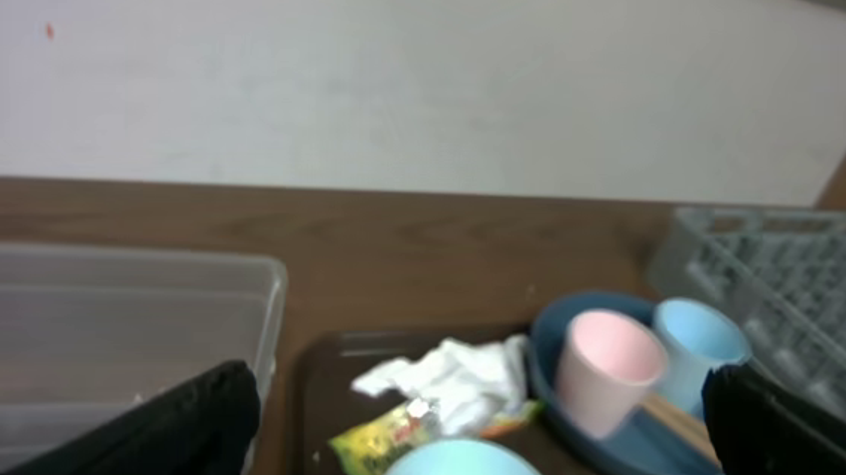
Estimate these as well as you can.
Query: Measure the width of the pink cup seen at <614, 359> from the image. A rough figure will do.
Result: 9 centimetres
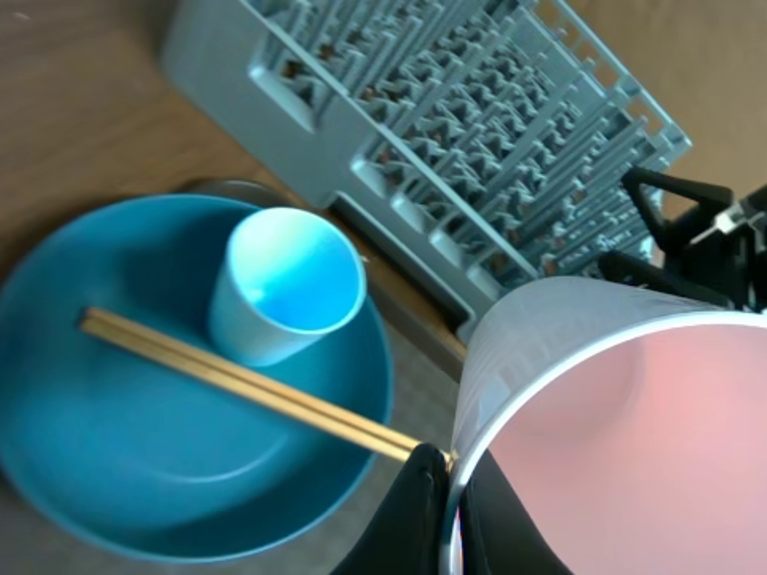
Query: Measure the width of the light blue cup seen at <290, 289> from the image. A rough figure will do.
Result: 9 centimetres
